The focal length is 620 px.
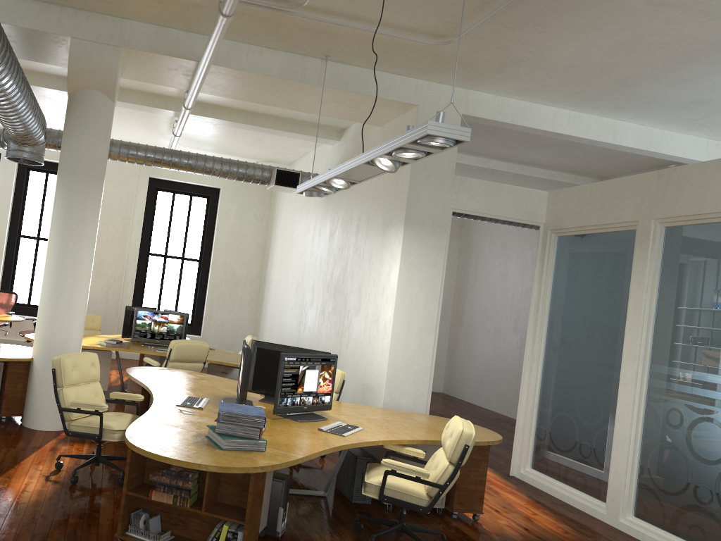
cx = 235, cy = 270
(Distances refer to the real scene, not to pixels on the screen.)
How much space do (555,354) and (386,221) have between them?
2.44 meters

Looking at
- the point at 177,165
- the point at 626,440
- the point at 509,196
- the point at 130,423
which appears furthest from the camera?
the point at 177,165

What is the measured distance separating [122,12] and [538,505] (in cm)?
657

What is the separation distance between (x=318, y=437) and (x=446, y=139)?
7.63 feet

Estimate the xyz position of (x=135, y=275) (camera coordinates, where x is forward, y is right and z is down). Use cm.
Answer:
(1341, -215, 10)

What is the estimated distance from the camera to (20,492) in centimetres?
479

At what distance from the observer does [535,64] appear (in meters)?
6.38

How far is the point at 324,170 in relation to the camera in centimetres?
1042

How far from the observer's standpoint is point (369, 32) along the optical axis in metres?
6.15

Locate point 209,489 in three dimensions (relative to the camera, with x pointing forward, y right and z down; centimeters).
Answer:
(389, -16, 136)

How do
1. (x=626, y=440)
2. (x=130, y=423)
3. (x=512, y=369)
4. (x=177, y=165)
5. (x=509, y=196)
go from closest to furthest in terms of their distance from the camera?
(x=130, y=423), (x=626, y=440), (x=509, y=196), (x=177, y=165), (x=512, y=369)

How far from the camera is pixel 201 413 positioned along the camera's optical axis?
16.5 feet

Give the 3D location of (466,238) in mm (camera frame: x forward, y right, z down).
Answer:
(14574, 5385, -748)

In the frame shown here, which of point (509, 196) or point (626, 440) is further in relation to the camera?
point (509, 196)

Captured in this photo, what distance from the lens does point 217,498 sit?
405 cm

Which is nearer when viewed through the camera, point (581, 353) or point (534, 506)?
point (534, 506)

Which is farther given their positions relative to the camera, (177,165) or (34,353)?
(177,165)

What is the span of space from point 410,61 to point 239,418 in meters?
4.57

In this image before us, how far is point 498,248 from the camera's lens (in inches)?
523

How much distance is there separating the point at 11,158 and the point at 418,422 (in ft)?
20.8

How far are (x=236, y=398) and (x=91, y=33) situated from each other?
403 cm

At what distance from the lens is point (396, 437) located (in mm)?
5053

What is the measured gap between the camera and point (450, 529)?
5.24 metres
